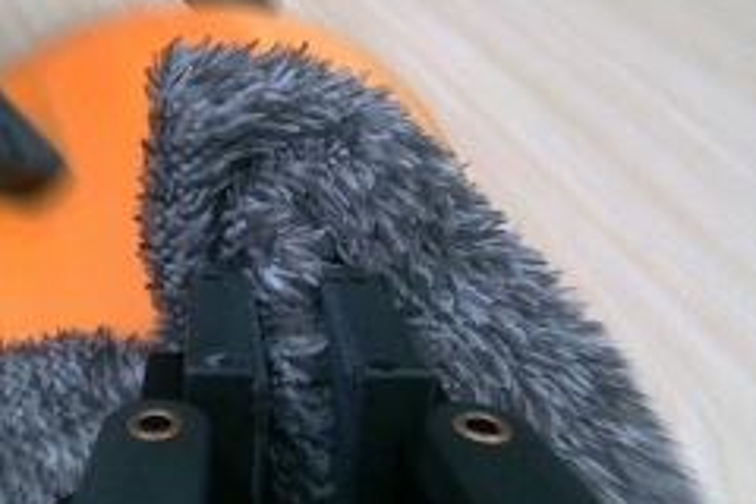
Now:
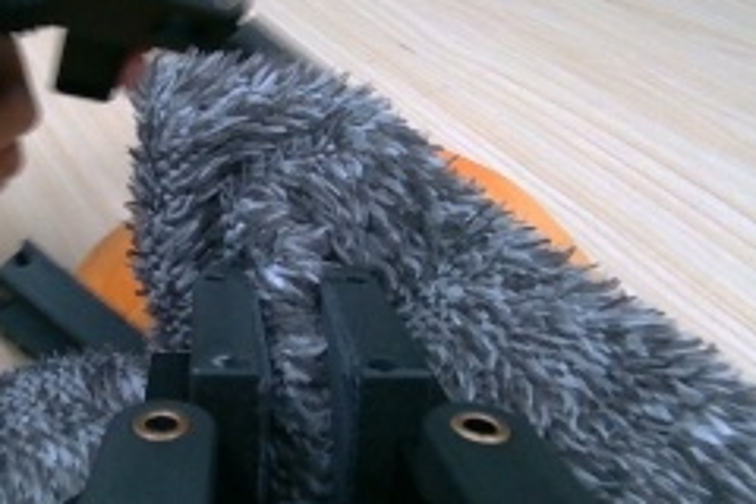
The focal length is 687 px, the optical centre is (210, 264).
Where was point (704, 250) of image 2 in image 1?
[649, 153]
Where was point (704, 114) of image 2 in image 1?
[674, 23]
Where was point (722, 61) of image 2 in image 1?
out of view
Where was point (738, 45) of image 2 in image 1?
out of view
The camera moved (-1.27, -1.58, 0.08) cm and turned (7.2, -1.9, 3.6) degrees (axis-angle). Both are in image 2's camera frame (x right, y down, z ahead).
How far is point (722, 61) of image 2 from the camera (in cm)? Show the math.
Match in image 1: out of view, so can't triangulate
Depth by eye: about 36.3 cm
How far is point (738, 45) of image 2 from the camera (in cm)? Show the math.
Match in image 1: out of view, so can't triangulate
Depth by eye: about 37.3 cm
